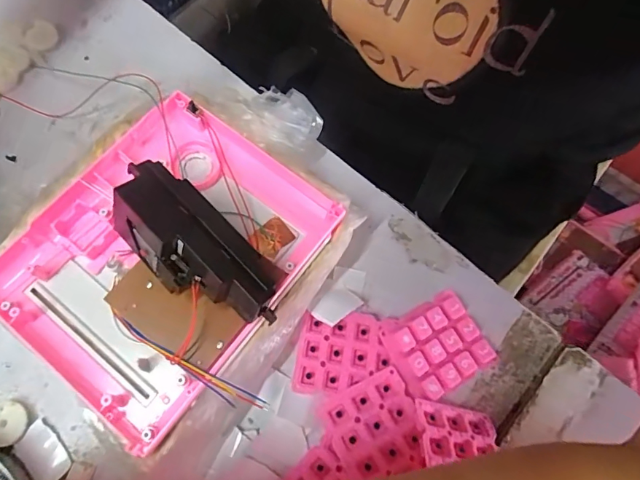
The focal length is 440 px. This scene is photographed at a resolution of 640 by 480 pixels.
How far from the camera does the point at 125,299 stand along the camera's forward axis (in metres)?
0.231

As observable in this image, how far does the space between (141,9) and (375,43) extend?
214 millimetres

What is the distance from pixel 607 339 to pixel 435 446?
21.65 inches

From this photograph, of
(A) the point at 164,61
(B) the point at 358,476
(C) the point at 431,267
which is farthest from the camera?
(A) the point at 164,61

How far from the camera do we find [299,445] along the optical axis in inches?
9.76

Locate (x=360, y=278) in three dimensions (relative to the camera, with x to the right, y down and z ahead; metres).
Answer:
(0.025, 0.024, 0.287)

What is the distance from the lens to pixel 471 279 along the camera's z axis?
0.963 ft

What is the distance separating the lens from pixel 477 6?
0.203 metres

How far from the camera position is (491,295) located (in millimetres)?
291

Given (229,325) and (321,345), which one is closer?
(229,325)

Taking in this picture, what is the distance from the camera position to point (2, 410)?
0.770ft

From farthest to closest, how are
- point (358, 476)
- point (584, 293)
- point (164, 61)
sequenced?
point (584, 293) > point (164, 61) > point (358, 476)

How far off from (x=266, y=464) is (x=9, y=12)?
0.383 metres

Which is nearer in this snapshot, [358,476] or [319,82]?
[358,476]

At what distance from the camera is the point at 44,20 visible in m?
0.322

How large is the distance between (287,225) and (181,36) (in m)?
0.191

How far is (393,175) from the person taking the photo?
0.354 metres

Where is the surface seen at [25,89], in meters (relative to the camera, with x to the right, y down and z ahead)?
(-0.219, -0.112, 0.308)

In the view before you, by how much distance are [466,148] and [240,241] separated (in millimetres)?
201

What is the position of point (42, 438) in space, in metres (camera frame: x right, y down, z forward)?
(-0.155, 0.110, 0.237)

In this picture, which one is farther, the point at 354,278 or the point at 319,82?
the point at 319,82

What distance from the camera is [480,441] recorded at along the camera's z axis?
0.813 ft

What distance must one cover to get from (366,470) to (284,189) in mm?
159
